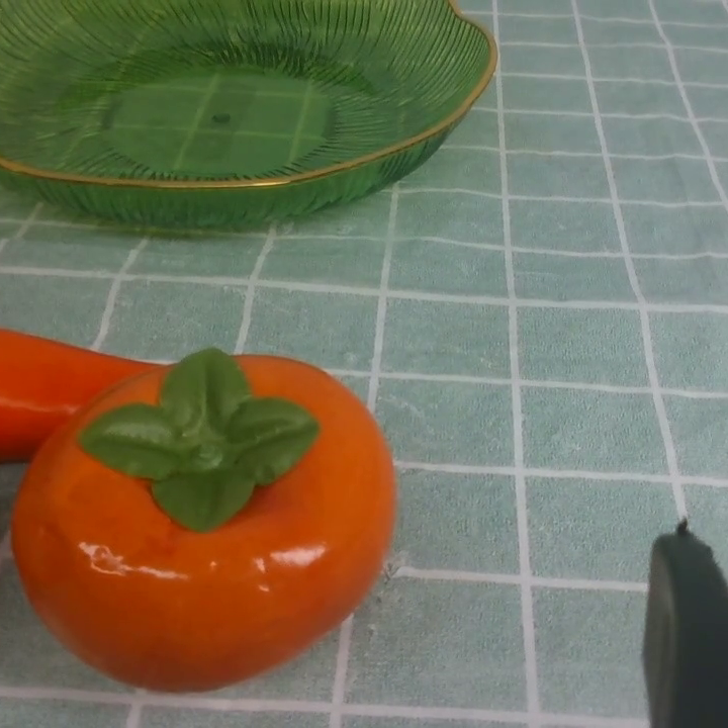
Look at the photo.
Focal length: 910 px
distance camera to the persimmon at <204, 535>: 0.194 m
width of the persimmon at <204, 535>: 0.088 m
